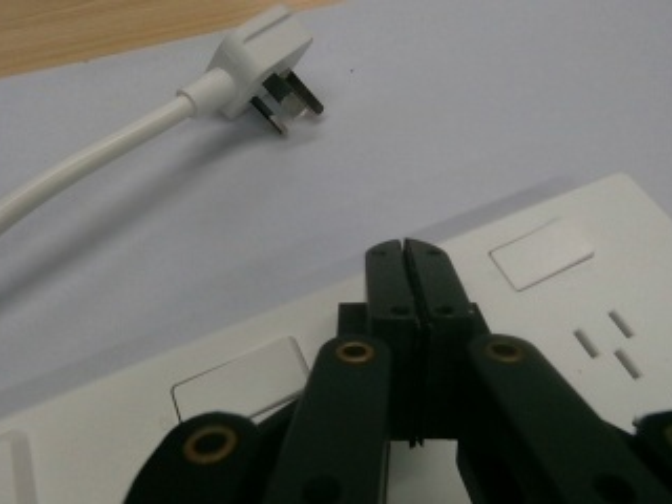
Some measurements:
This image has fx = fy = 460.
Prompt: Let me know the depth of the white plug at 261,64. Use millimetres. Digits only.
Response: 154

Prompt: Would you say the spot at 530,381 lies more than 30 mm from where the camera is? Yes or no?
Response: yes

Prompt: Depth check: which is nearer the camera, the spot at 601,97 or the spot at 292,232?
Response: spot at 292,232

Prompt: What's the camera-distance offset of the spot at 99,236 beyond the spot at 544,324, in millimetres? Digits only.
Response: 36

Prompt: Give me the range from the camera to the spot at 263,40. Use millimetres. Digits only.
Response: 156

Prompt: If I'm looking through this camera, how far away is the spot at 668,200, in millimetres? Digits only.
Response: 174

